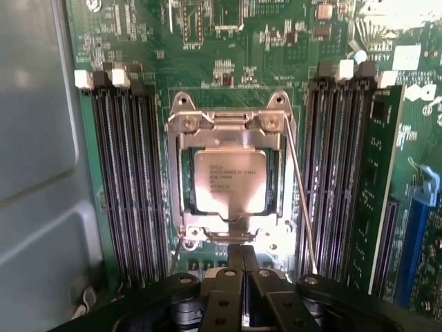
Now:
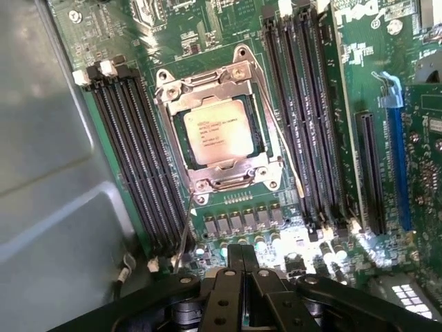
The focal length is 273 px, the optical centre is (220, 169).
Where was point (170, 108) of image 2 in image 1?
[181, 141]
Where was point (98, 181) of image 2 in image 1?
[76, 200]
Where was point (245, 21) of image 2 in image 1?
[292, 67]
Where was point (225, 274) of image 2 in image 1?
on the gripper
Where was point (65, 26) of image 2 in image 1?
[77, 10]
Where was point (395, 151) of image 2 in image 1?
[410, 244]
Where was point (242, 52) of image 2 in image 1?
[279, 100]
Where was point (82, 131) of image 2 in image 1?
[69, 140]
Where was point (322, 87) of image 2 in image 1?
[354, 160]
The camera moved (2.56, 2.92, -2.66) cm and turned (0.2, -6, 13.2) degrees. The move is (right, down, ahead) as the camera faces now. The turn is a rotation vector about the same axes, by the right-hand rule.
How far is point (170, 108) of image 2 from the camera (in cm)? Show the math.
Same point in image 1: (181, 141)
Lens distortion: small
Corrected for the turn = (181, 141) rotated by (-0.2, 6, -13.2) degrees = (204, 149)
Shift in y = 149 − 108 = 41 px
Pixels from centre = 149 − 169 = -20 px
Depth = (focal length × move down − pixels from centre × move ahead) ÷ shift = (273 × 2.92 − (-20) × (-2.66)) ÷ 41 = (797.16 − 53.2) ÷ 41 = 743.96 ÷ 41 = 18.1 cm
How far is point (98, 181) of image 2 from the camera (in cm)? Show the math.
Same point in image 1: (76, 200)
Lens distortion: small
Corrected for the turn = (76, 200) rotated by (-0.2, 6, -13.2) degrees = (121, 227)
Shift in y = 227 − 181 = 46 px
Pixels from centre = 227 − 169 = 58 px
Depth = (focal length × move down − pixels from centre × move ahead) ÷ shift = (273 × 2.92 − 58 × (-2.66)) ÷ 46 = (797.16 − (-154.28)) ÷ 46 = 951.44 ÷ 46 = 20.7 cm
